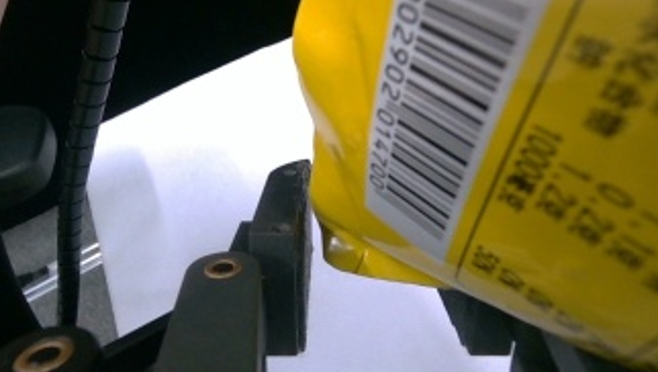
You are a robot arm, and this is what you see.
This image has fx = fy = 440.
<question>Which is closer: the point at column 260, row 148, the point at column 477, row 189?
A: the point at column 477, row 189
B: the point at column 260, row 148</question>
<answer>A</answer>
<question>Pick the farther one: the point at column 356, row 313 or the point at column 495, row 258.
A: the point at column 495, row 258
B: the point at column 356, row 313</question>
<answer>B</answer>
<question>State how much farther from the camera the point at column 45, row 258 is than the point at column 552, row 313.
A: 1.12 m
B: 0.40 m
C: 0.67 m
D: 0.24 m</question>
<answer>A</answer>
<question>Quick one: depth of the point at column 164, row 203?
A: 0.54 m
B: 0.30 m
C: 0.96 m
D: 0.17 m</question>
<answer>B</answer>
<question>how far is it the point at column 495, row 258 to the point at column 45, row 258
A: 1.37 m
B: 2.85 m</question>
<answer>A</answer>
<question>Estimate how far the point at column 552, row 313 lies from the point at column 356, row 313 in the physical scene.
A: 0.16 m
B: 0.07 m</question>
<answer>A</answer>
